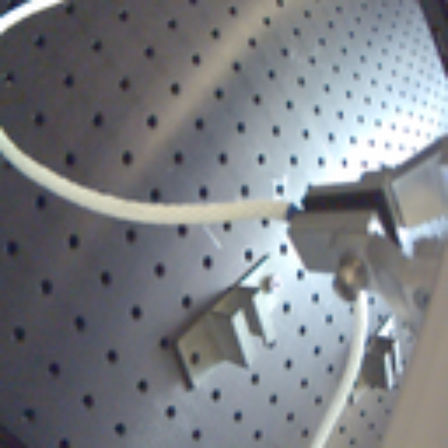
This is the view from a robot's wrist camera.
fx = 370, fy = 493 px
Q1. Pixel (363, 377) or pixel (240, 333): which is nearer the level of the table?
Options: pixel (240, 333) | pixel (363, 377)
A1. pixel (363, 377)

